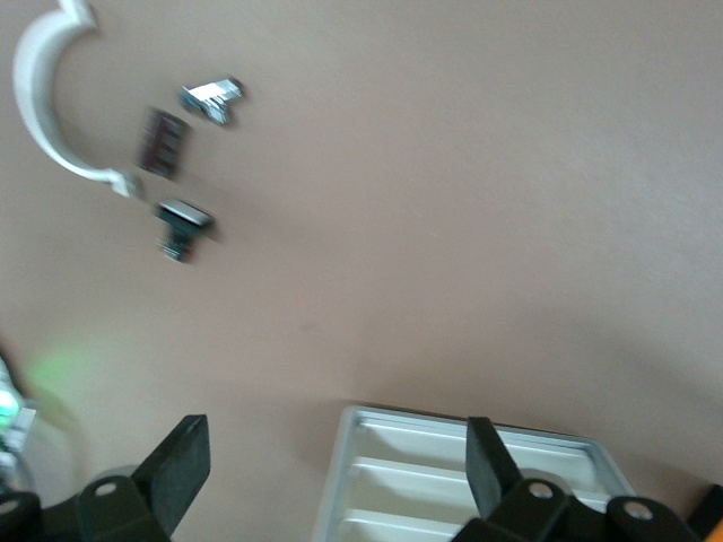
Of the point at [377, 299] and the point at [51, 367], which one is farther from the camera?
[A] the point at [377, 299]
[B] the point at [51, 367]
[B] the point at [51, 367]
Give the depth of the point at [654, 145] relative to the camera.
[A] 204 mm
[B] 402 mm
[C] 795 mm
[B] 402 mm
What is the distance between the camera and the point at [346, 232]?
[A] 466 mm
[B] 703 mm
[A] 466 mm
depth of the point at [105, 139]
[A] 476 mm
[B] 766 mm
[A] 476 mm
